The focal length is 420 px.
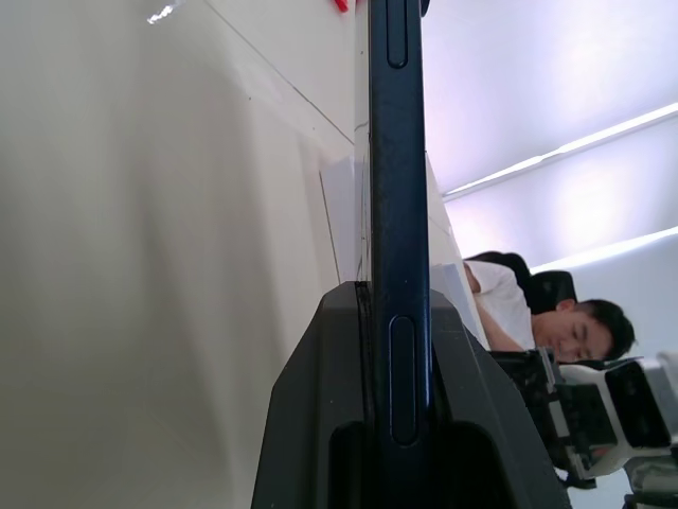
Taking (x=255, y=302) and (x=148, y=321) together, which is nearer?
(x=148, y=321)

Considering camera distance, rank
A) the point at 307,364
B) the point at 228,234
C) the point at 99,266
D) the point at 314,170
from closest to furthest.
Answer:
the point at 307,364 → the point at 99,266 → the point at 228,234 → the point at 314,170

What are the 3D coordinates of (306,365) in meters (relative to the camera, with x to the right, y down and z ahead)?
(-0.005, 0.017, 0.067)

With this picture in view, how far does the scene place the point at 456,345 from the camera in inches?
2.74

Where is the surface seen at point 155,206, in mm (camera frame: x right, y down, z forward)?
(-60, -17, 137)

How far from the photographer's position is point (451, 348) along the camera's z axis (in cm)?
6.9

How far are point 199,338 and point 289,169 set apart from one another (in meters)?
0.13

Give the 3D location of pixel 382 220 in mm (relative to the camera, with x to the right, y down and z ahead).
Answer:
(7, -6, 66)

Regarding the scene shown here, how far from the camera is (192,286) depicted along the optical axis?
139mm

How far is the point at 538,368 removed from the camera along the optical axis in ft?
0.82

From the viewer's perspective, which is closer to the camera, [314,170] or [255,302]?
[255,302]

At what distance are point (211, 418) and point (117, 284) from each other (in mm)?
49

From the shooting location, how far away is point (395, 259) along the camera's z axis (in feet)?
0.21

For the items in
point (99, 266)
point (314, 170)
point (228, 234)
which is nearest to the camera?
point (99, 266)

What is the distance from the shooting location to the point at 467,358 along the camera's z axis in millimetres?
67

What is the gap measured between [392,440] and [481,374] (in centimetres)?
1.7

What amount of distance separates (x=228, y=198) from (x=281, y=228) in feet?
0.13

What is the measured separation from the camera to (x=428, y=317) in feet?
0.21

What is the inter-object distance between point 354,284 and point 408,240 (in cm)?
2.8

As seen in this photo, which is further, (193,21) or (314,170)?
(314,170)

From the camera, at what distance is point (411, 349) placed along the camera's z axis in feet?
0.20

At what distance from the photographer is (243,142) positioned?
203mm
